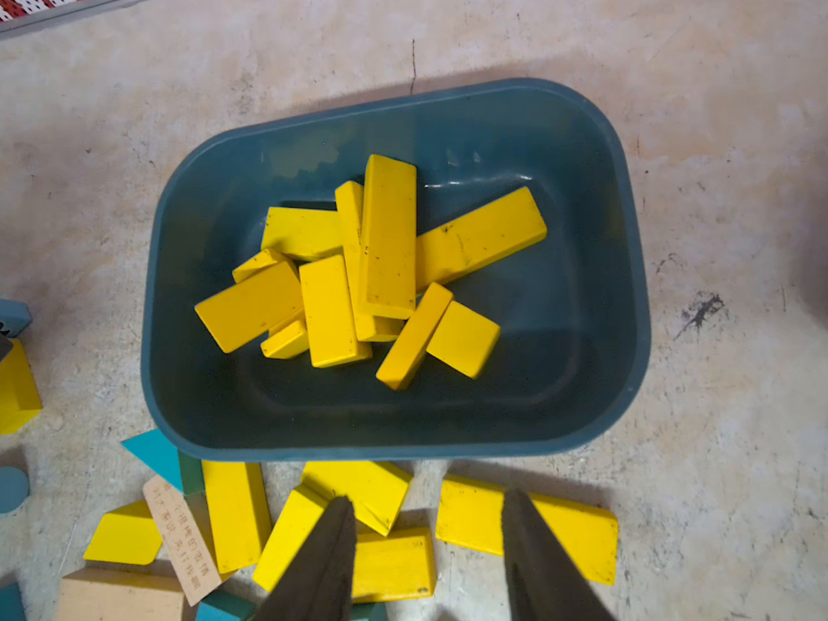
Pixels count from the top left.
Q: How far do I shift left or right to line up with the blue bin @ 173,359? Use a full sentence.
A: To line the gripper up with the blue bin @ 173,359, it needs to move 13.8 cm to the left.
Q: How far in front of the end effector tip, along its axis, is the blue bin @ 173,359? Use a full sentence.
A: The axial distance from the jaws to the blue bin @ 173,359 is 11.0 cm.
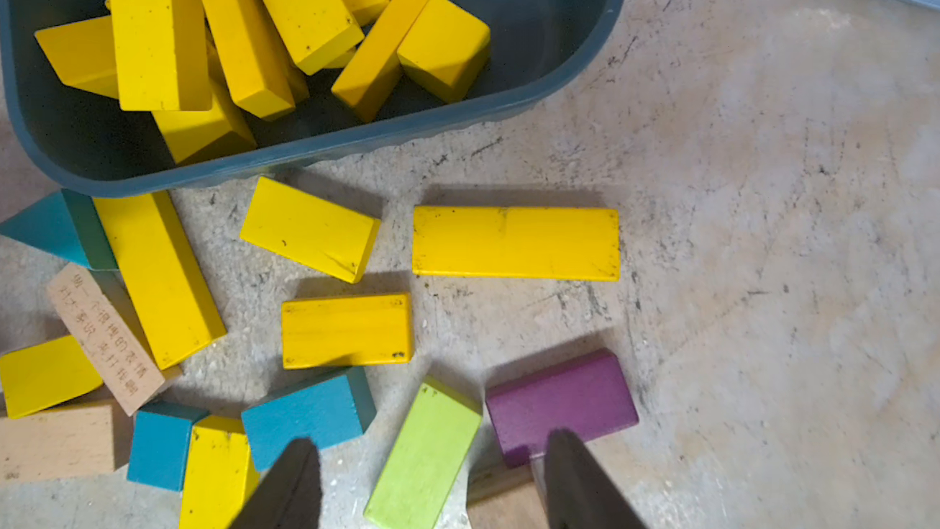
Q: How far do I shift left or right to line up with the lime-green block @ 423,465? Use a full sentence.
A: To line the gripper up with the lime-green block @ 423,465, it needs to move 0.2 cm to the left.
Q: How far in front of the end effector tip, along its axis, is the lime-green block @ 423,465? Use a full sentence.
A: The axial distance from the jaws to the lime-green block @ 423,465 is 7.7 cm.
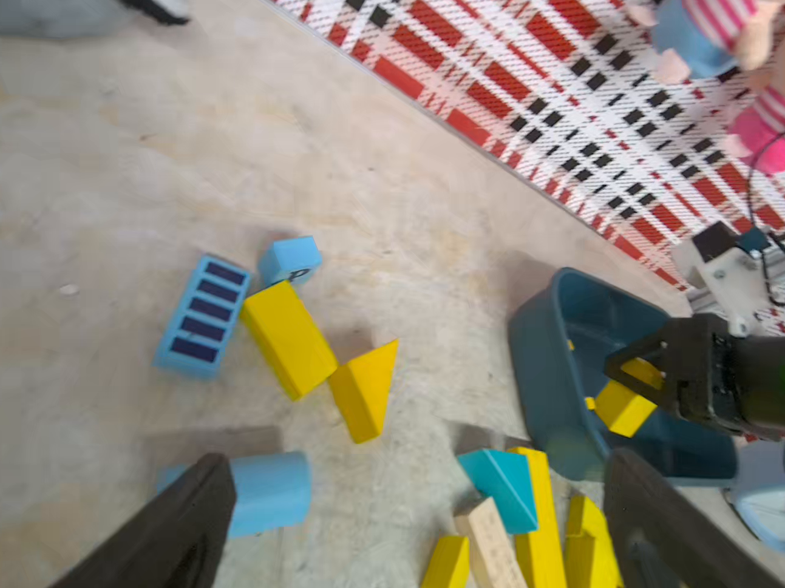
Q: How far do I shift left or right to line up with the light-blue block @ 268,492? Use a full sentence.
A: To line the gripper up with the light-blue block @ 268,492, it needs to move 6.5 cm to the left.
Q: How far in front of the end effector tip, along its axis, is the light-blue block @ 268,492? Use a full sentence.
A: The axial distance from the jaws to the light-blue block @ 268,492 is 5.2 cm.
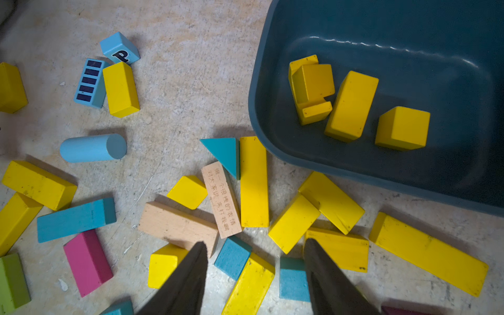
Q: How far do I shift left or right to line up with the blue cube @ 120,50? Use a full sentence.
A: To line the gripper up with the blue cube @ 120,50, it needs to move 16.8 cm to the left.
Q: How far in front of the end effector tip, along its axis, is the blue cube @ 120,50? Use a full sentence.
A: The axial distance from the jaws to the blue cube @ 120,50 is 18.5 cm.
